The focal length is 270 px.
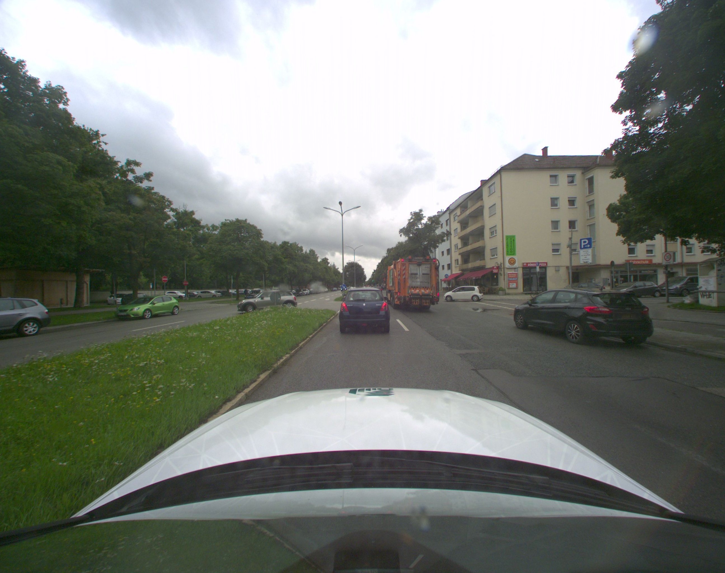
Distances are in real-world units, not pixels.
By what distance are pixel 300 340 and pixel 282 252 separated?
164ft

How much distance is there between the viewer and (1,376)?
432 centimetres

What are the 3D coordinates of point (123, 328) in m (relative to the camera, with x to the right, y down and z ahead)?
(-10.93, 1.92, 12.17)

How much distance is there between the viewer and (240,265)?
35.9m

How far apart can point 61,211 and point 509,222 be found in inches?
1460

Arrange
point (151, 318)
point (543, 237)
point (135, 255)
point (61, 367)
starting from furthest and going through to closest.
point (543, 237) > point (135, 255) > point (151, 318) > point (61, 367)

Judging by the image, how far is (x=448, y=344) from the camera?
6.86 meters

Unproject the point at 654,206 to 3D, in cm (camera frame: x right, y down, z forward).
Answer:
(1186, -317, 1119)

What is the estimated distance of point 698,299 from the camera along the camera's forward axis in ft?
41.5

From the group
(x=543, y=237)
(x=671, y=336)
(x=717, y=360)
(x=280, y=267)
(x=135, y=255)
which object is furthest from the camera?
(x=280, y=267)

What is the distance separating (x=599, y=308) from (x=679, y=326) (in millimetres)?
4476

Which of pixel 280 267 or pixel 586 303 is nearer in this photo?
pixel 586 303

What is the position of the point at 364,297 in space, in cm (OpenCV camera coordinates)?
(-11, 42, 919)

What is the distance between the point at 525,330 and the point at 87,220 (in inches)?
832

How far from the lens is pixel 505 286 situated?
3229 centimetres

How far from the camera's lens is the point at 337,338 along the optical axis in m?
8.15

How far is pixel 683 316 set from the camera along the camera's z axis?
9958 mm

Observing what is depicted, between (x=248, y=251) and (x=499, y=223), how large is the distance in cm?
3154

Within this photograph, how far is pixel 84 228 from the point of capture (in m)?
14.4

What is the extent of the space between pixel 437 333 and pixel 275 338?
4887 mm

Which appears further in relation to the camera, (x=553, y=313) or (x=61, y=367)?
(x=553, y=313)

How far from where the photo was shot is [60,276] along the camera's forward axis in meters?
26.1

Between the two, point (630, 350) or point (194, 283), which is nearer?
point (630, 350)
